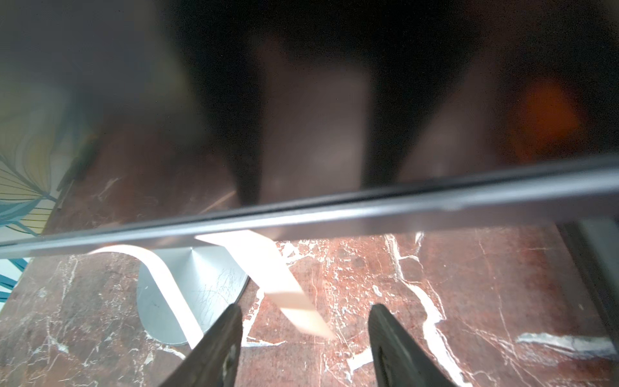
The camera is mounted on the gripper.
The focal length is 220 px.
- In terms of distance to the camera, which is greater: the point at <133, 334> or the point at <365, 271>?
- the point at <133, 334>
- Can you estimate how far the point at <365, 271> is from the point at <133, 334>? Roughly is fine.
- around 315 millimeters
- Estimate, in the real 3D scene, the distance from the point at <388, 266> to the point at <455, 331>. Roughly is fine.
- around 62 millimeters
